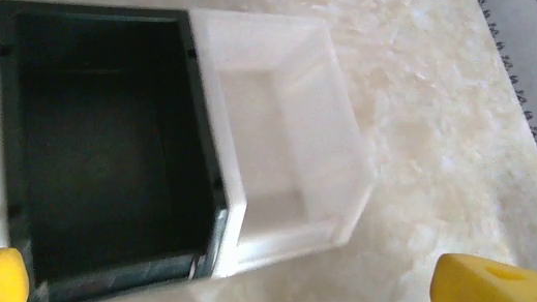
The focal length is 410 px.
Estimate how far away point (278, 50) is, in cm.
35.4
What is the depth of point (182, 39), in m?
0.273
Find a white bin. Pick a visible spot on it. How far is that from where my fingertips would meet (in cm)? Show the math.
Where the fingertips would meet: at (228, 272), depth ≈ 9.4 cm
White bin: at (297, 173), depth ≈ 36.7 cm
Ahead = object depth - fingertip depth = 36.7 - 9.4 = 27.3 cm
Right of the fingertips ≈ 6.4 cm
Down from the fingertips ≈ 1.0 cm
Distance = √(ahead² + right² + down²) = √(27.3² + 6.4² + 1.0²) = 28.1 cm
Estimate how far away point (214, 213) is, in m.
0.245
